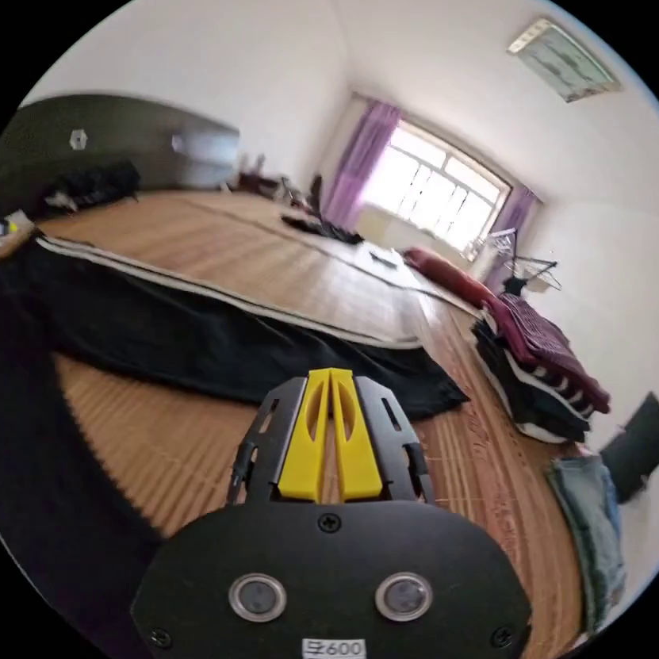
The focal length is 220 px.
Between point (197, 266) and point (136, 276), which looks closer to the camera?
point (136, 276)

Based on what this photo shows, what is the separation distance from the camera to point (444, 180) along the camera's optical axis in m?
3.578

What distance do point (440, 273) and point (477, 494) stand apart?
1233 millimetres

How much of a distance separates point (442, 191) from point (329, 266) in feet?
14.886

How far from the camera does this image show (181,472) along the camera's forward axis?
0.150 metres

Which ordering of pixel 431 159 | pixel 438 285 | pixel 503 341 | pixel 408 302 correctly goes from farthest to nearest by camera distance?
pixel 431 159 > pixel 438 285 > pixel 408 302 > pixel 503 341

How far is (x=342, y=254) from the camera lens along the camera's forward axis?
3.060 ft

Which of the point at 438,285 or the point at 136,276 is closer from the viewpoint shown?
the point at 136,276

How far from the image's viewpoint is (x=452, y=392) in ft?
1.161

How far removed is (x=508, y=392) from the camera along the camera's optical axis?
1.242 ft

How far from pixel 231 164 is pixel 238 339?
226.4 cm

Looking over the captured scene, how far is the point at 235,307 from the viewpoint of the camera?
362 millimetres

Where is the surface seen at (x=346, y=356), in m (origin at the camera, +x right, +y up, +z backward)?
(0.029, -0.046, -0.381)

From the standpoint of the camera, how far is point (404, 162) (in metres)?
3.552

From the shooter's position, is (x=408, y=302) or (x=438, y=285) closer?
(x=408, y=302)

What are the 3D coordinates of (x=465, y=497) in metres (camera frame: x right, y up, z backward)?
(0.171, -0.206, -0.198)

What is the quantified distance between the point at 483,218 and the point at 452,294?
4.260m

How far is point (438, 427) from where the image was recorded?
297 millimetres

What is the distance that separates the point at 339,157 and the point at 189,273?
14.876 feet

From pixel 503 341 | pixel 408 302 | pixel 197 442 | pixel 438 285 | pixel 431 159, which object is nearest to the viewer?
pixel 197 442

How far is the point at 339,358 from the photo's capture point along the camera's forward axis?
37.2cm

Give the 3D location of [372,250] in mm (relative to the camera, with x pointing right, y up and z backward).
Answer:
(275, 514, -1385)

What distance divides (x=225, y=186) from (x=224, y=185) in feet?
0.045
